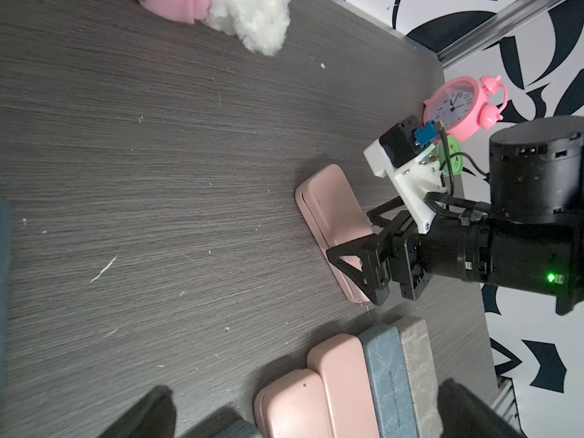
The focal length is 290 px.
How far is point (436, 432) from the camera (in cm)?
40.6
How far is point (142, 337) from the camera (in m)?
0.232
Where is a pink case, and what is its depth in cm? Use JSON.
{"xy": [336, 357], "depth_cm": 31.6}
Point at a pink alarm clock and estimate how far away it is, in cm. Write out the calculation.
Location: (459, 105)
Endpoints: (452, 79), (477, 130)
Apparent size = sqrt((477 - 452)^2 + (130 - 79)^2) = 57 px
Physical size ≈ 10.8 cm
Depth = focal length * physical size / apparent size = 290 * 10.8 / 57 = 54.9 cm
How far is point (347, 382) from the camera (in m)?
0.320
